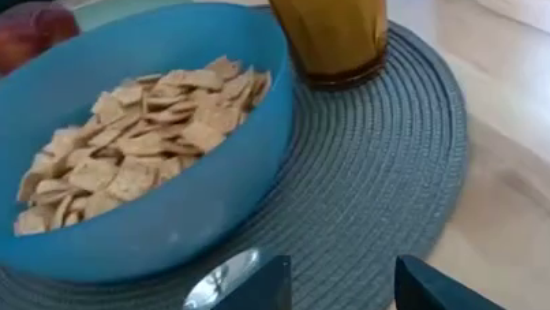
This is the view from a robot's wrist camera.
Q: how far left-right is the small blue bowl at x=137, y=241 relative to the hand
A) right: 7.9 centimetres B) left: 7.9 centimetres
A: B
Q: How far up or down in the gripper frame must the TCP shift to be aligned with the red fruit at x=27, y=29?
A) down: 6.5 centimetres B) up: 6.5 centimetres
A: B
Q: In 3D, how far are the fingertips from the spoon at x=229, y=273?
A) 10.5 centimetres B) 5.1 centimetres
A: A
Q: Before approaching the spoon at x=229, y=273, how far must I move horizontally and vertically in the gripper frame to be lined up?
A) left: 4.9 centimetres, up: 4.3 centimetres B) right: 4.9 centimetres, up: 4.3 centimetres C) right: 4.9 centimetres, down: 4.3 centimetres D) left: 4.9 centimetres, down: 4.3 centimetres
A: D
